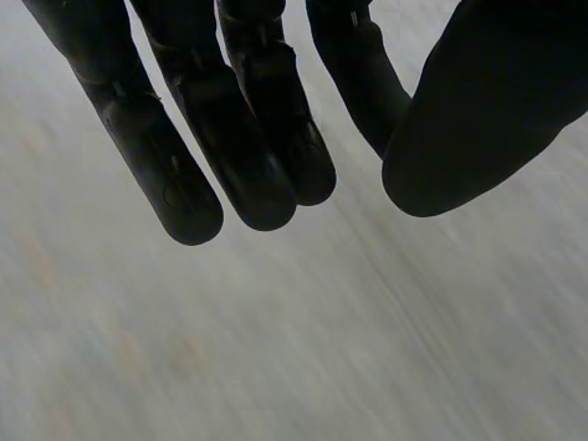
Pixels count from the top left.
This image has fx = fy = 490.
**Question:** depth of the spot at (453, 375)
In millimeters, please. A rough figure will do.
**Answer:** 543mm

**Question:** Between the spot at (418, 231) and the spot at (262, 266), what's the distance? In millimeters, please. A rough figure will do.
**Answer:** 195mm

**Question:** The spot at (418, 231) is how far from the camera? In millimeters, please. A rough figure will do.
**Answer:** 595mm

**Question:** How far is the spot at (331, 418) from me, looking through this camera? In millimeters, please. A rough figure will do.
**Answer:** 527mm

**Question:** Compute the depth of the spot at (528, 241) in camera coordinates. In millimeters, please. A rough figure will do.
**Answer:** 593mm

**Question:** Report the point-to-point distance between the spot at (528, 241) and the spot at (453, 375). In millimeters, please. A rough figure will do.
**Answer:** 195mm

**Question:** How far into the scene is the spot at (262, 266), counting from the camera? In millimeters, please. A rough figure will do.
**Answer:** 578mm

